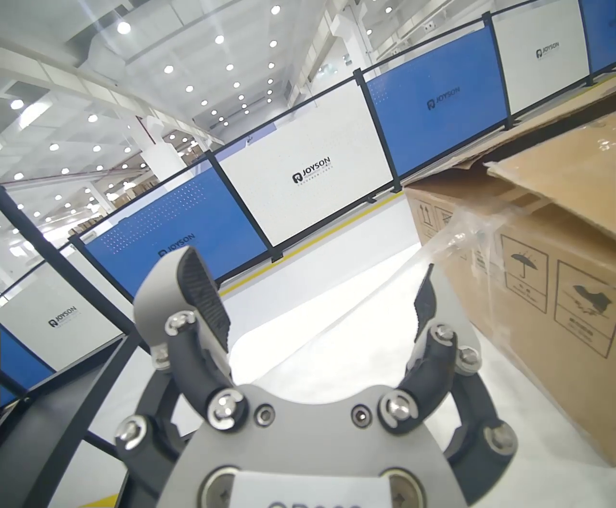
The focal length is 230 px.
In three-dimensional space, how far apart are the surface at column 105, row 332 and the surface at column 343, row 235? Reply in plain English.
Estimated: 2.5 metres.
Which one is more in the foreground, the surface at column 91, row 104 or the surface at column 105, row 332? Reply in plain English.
The surface at column 105, row 332 is nearer.
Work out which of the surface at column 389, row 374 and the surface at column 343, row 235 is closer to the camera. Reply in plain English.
The surface at column 389, row 374 is closer to the camera.
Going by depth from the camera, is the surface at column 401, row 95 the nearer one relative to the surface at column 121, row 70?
Yes
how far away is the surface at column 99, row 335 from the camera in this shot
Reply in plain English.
Estimated at 2.2 metres.
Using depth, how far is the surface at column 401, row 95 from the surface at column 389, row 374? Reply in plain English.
Approximately 2.6 metres.
